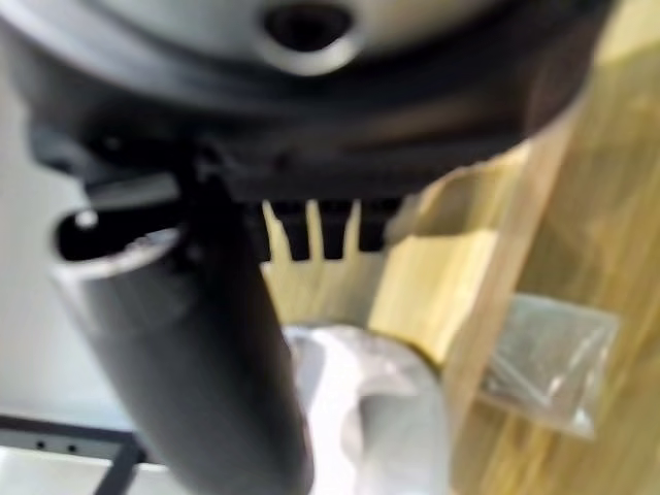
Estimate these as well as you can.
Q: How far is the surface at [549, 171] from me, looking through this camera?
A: Roughly 10.7 centimeters
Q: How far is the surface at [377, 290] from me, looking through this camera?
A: Roughly 15.8 centimeters
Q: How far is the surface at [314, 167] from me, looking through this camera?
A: Roughly 6.3 centimeters
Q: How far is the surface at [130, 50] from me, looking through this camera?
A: Roughly 4.2 centimeters
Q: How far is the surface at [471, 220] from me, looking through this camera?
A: Roughly 11.4 centimeters
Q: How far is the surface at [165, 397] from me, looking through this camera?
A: Roughly 7.4 centimeters
